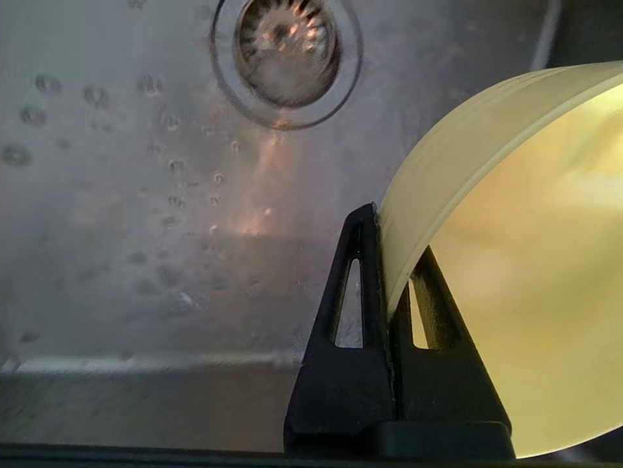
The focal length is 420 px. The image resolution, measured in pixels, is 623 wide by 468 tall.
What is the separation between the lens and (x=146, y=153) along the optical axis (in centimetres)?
33.5

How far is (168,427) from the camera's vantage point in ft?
1.000

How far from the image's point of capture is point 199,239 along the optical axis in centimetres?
36.1

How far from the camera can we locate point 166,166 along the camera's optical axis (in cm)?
34.1

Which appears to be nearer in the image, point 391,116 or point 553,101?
point 553,101

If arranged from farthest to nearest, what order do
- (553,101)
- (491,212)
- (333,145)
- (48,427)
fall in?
(333,145), (48,427), (491,212), (553,101)

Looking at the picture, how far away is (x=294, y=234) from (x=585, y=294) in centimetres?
26.1

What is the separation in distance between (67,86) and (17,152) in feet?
0.190

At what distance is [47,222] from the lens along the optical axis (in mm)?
327

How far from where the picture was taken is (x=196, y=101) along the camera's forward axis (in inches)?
13.24

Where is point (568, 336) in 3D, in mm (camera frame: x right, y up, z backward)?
(95, -38, -152)

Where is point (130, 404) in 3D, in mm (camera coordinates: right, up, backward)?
(-133, -126, -322)

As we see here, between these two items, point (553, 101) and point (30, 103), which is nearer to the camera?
point (553, 101)

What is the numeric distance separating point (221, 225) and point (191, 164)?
0.181ft

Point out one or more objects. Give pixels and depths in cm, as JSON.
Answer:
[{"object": "drain", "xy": [285, 52], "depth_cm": 34.6}]

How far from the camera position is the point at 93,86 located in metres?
0.315

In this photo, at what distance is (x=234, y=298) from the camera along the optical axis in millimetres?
380

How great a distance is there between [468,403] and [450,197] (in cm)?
3.8
